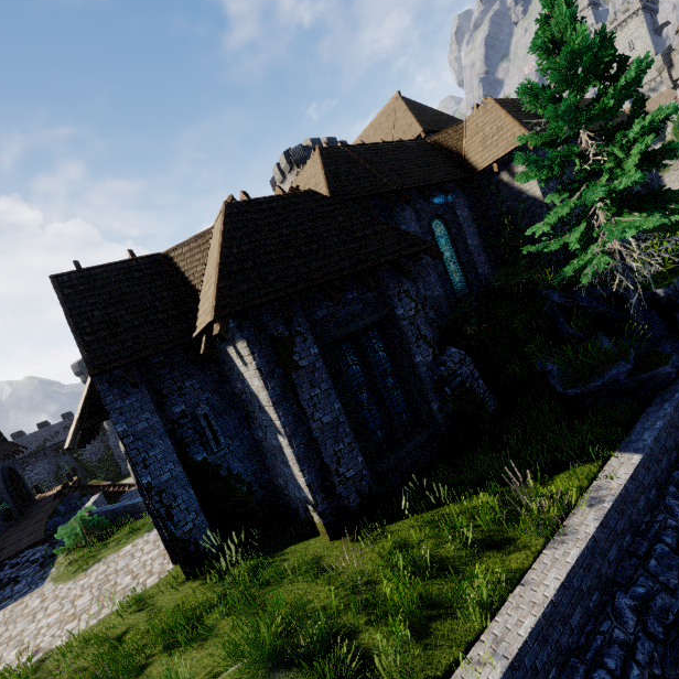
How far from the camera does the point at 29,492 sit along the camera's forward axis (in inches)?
1148

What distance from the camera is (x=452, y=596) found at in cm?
566

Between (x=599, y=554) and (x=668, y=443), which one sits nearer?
(x=599, y=554)

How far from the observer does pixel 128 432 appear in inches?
355

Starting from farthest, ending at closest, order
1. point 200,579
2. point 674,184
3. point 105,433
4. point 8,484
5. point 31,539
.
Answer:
point 105,433 → point 674,184 → point 8,484 → point 31,539 → point 200,579

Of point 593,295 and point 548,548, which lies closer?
point 548,548

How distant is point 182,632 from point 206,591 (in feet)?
4.99

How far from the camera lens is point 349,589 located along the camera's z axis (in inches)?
267

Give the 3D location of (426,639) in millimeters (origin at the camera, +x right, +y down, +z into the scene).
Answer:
(1318, 4572, 5286)

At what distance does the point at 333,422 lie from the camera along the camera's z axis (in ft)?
28.4

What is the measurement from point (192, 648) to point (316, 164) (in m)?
15.9

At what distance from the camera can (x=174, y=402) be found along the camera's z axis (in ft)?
32.3

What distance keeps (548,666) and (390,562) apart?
2.87 metres

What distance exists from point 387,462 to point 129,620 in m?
7.45

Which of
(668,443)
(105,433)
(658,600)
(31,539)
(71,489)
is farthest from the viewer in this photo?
(105,433)

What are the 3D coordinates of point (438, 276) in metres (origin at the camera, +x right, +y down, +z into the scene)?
(4.47, -2.86, 15.98)

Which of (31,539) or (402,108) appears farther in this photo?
(402,108)

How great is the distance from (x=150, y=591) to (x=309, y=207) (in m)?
11.7

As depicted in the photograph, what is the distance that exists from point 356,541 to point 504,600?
3.36m

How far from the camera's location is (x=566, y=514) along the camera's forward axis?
6.78 m

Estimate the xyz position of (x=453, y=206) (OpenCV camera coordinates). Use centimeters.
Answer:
(549, -638, 1704)

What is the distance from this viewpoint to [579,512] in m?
6.49

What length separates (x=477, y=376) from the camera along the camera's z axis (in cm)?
1102
